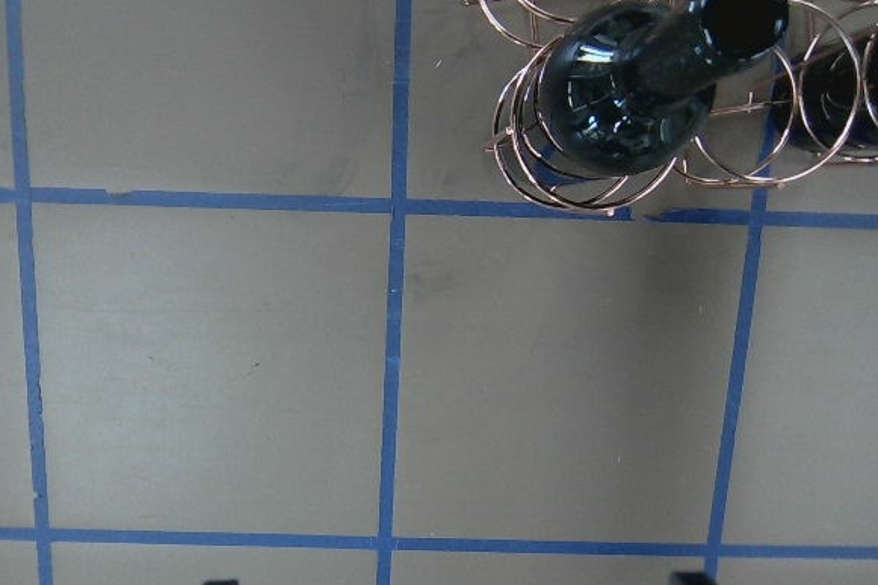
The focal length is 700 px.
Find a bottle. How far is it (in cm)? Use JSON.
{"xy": [627, 83], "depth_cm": 26.5}
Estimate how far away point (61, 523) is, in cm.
50.0
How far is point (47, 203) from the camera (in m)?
0.455
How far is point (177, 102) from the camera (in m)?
0.444
